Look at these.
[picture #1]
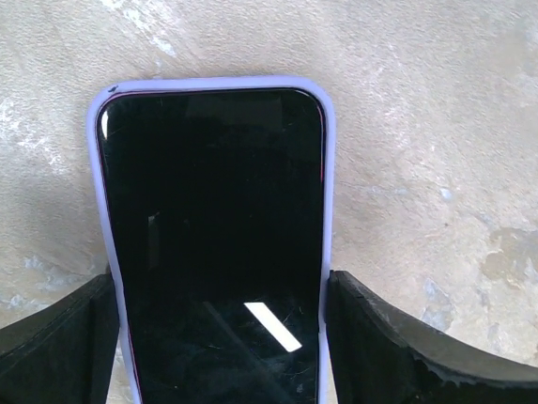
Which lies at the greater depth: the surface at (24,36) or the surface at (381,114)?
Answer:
I'd go with the surface at (381,114).
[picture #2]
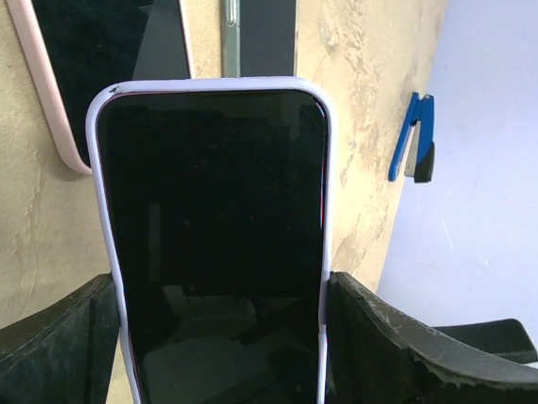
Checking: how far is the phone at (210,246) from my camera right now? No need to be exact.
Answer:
It's roughly 13 centimetres from the lens.
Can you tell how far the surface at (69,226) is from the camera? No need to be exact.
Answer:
I'd estimate 17 centimetres.
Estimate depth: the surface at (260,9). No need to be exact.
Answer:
24 centimetres.
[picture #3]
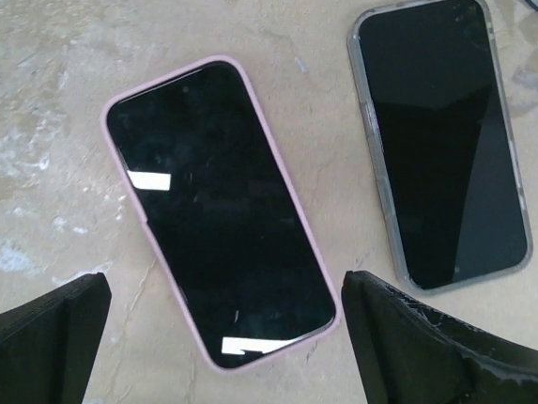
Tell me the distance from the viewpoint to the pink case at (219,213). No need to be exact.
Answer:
It's about 20 centimetres away.
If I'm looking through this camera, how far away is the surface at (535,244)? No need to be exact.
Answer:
24 centimetres or so.
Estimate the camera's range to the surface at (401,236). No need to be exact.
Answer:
About 21 centimetres.
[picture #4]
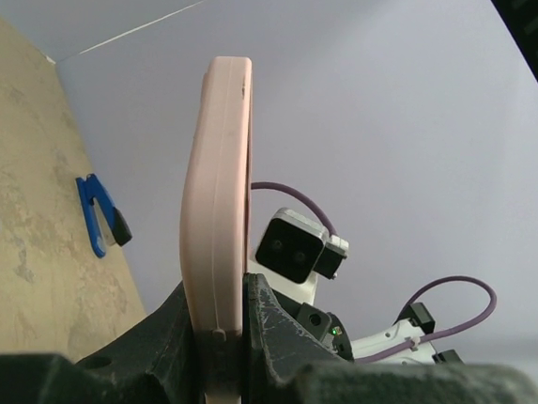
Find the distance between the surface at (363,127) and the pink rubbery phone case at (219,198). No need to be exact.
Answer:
It's about 82 centimetres.
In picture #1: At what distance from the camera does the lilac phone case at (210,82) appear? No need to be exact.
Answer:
That's 13 centimetres.
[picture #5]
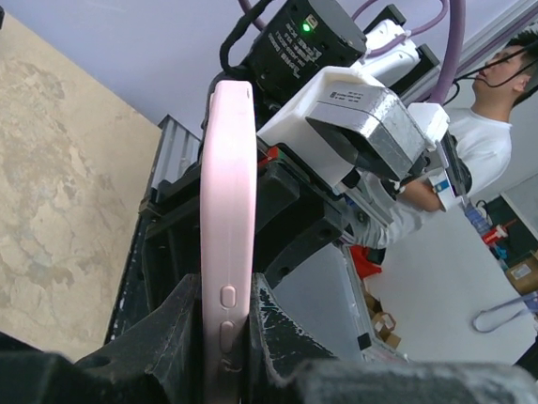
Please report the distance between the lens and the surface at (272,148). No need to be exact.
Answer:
The surface at (272,148) sits about 20 centimetres away.
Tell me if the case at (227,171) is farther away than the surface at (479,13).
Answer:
no
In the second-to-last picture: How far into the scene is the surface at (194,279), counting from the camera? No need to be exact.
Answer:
It's 8 centimetres away.
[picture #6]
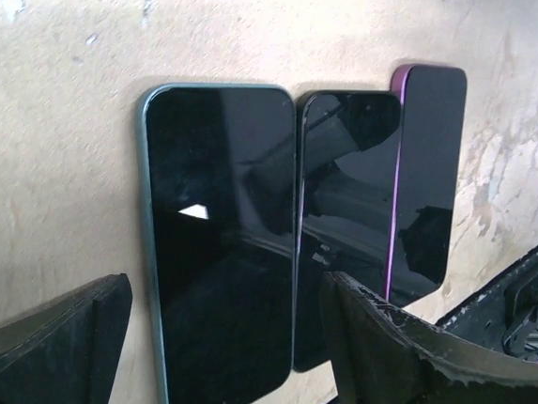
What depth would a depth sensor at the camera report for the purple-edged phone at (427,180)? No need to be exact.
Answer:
Close to 25 centimetres.
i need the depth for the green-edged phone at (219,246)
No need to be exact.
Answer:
The camera is 16 centimetres from the green-edged phone at (219,246).
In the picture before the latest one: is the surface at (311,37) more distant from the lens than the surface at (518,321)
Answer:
no
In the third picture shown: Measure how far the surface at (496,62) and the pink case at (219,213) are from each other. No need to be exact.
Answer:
They're about 16 centimetres apart.
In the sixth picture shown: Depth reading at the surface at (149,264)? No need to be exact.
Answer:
It's roughly 15 centimetres from the lens.
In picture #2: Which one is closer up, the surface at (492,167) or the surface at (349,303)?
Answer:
I'd say the surface at (349,303).
